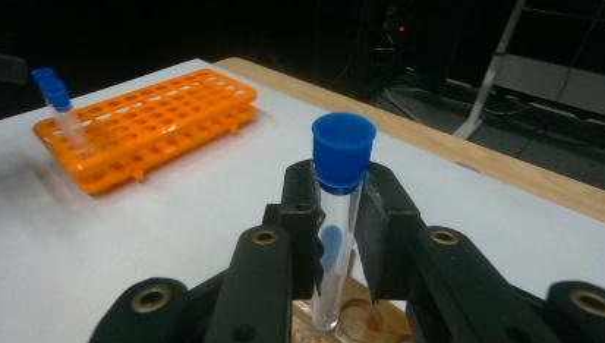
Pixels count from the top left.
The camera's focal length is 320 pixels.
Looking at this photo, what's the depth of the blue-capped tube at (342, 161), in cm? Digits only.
7.1
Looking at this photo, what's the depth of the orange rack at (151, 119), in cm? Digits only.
37.9
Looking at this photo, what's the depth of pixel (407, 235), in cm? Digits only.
7.3
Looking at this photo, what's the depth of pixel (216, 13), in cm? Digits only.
145.9
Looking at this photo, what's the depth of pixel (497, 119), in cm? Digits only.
174.6
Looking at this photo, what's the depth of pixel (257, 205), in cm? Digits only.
33.8
